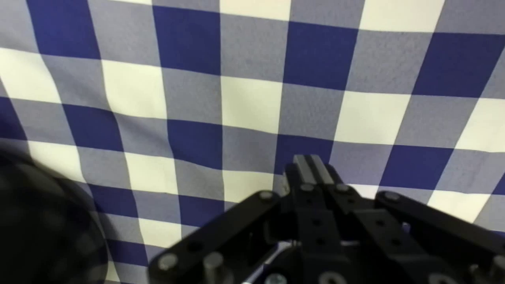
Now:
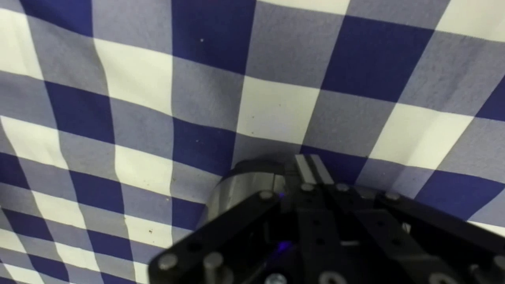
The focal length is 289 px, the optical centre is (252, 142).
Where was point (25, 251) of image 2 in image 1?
out of view
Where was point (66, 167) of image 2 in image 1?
hidden
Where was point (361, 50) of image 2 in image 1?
[403, 161]
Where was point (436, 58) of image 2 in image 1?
[455, 162]
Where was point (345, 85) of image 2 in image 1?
[393, 182]
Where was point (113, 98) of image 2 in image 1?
[225, 201]
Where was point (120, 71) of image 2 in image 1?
[233, 184]
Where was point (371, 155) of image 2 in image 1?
hidden
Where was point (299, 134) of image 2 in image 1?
hidden
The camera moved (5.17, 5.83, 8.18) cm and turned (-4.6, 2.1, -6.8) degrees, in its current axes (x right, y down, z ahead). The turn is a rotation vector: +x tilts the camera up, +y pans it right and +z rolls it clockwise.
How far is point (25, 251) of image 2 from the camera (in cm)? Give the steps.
Match in image 1: out of view, so can't triangulate
Estimated depth ≈ 33.6 cm
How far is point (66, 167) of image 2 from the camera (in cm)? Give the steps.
Match in image 1: hidden, so can't triangulate
Estimated depth ≈ 24.0 cm
